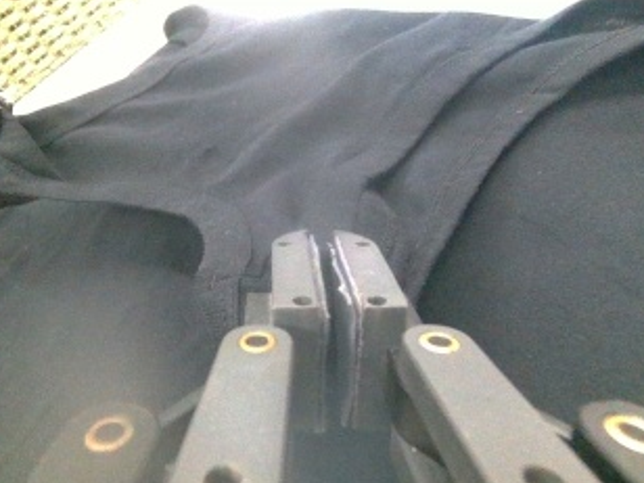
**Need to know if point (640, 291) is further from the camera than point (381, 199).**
Nope

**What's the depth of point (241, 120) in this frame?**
~253 mm

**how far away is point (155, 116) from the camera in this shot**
~246 mm

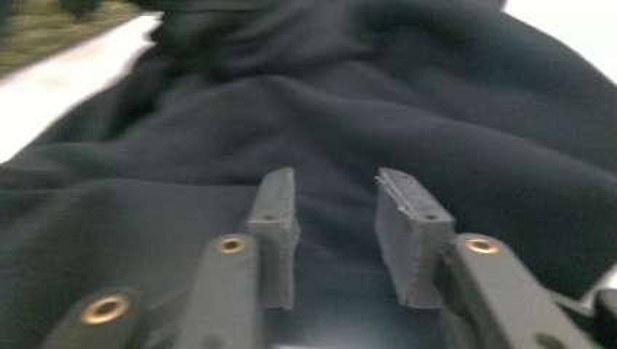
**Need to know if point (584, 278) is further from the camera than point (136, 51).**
Nope

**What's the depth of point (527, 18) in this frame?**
~228 mm

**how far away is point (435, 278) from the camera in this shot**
~72 mm

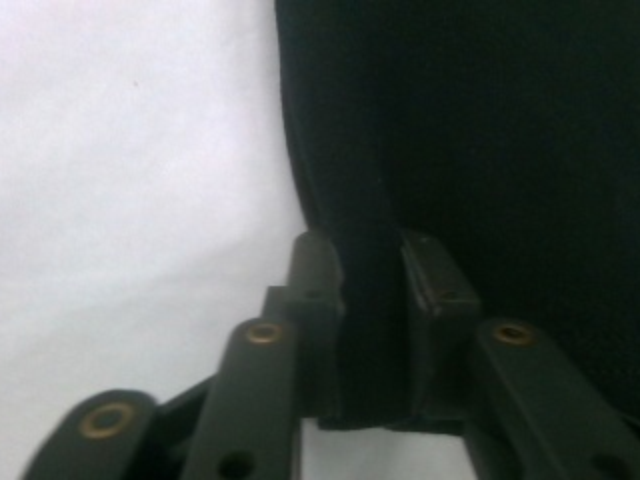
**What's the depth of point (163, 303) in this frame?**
~102 mm

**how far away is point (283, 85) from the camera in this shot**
~114 mm

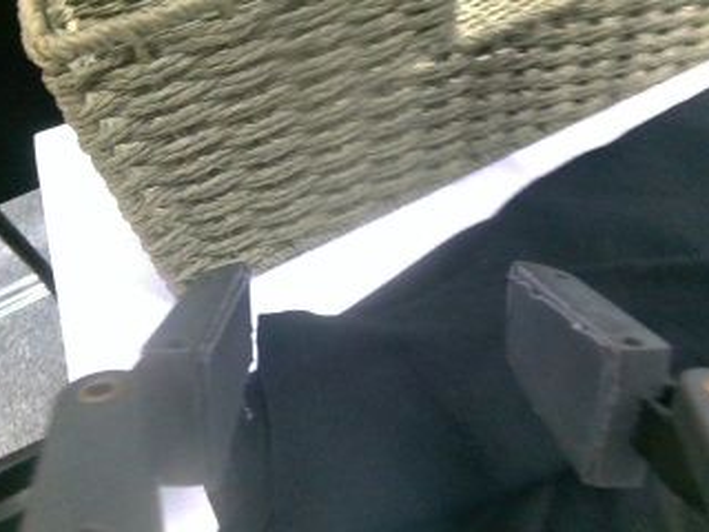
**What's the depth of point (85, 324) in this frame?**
~218 mm

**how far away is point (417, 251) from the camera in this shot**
~228 mm

